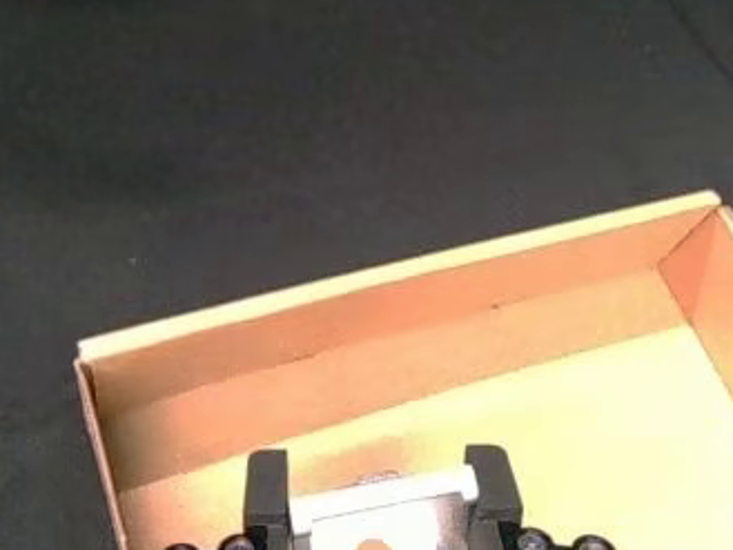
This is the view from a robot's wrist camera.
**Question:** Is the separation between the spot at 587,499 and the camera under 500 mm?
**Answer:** yes

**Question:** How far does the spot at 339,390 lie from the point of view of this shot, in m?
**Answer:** About 0.264 m.

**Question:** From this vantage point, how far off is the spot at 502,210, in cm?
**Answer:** It's 31.2 cm away.

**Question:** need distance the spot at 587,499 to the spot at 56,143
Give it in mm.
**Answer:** About 198 mm.

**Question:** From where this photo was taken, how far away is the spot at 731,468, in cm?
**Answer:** I'd estimate 28.8 cm.

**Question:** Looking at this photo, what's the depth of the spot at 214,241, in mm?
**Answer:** That's 278 mm.

